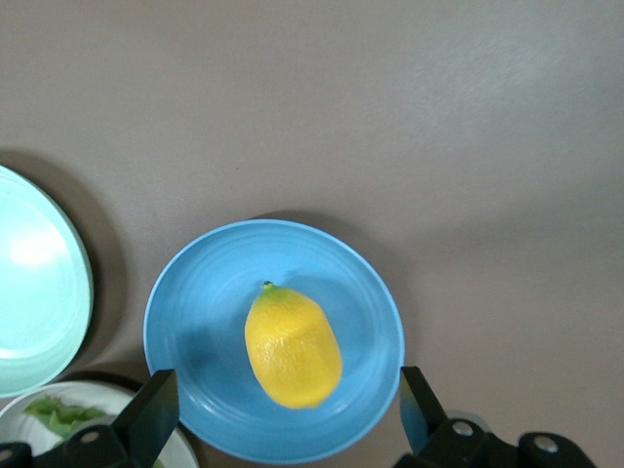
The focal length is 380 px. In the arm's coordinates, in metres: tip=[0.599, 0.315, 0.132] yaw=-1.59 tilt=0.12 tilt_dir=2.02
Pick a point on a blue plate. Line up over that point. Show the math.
Blue plate: at (205, 292)
Going straight down, the gripper lands at: (310, 304)
Gap right in the picture ≈ -0.082 m
Gap up in the picture ≈ -0.004 m
Picture right, in the arm's axes = (cos(yaw), sin(yaw)) = (cos(-1.59), sin(-1.59)) = (-0.019, -1.000)
Picture up, in the arm's axes = (-sin(yaw), cos(yaw)) = (1.000, -0.019)
Move = gap right × picture right + gap up × picture up = -0.082 × (-0.019, -1.000) + (-0.004) × (1.000, -0.019) = (-0.002, 0.082) m
New position = tip + move = (0.599, 0.315) + (-0.002, 0.082) = (0.597, 0.397) m
Distance to move = √((-0.002)² + 0.082²) = 0.082 m
Already lined up (within 0.02 m)? 0.082 ≥ 0.02, so no
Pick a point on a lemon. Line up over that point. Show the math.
Lemon: at (293, 351)
Going straight down, the gripper lands at: (310, 304)
Gap right in the picture ≈ -0.008 m
Gap up in the picture ≈ -0.023 m
Picture right, in the arm's axes = (cos(yaw), sin(yaw)) = (cos(-1.59), sin(-1.59)) = (-0.019, -1.000)
Picture up, in the arm's axes = (-sin(yaw), cos(yaw)) = (1.000, -0.019)
Move = gap right × picture right + gap up × picture up = -0.008 × (-0.019, -1.000) + (-0.023) × (1.000, -0.019) = (-0.023, 0.008) m
New position = tip + move = (0.599, 0.315) + (-0.023, 0.008) = (0.576, 0.323) m
Distance to move = √((-0.023)² + 0.008²) = 0.024 m
Already lined up (within 0.02 m)? 0.024 ≥ 0.02, so no
